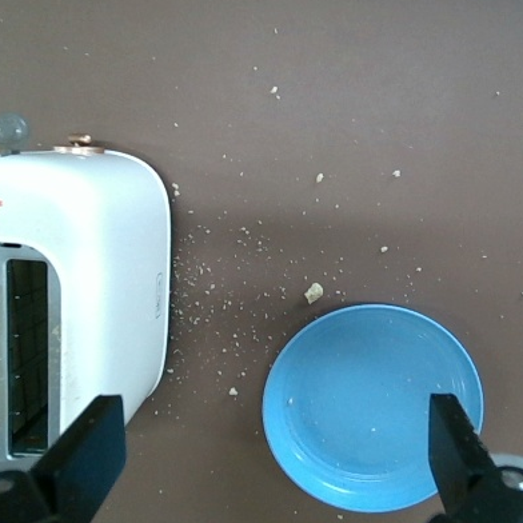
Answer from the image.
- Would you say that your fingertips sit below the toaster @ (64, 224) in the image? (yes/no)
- Yes
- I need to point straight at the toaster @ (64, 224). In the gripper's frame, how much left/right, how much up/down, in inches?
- 5.3 in to the left, 1.6 in up
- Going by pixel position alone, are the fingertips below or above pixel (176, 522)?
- Above
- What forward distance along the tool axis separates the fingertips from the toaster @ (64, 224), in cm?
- 14.4 cm
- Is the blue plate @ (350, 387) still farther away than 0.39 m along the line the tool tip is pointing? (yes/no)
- No
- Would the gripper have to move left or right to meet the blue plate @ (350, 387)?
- Right
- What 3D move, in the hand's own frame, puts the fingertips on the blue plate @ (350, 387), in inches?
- 1.8 in to the right, 5.1 in down, 11.9 in forward
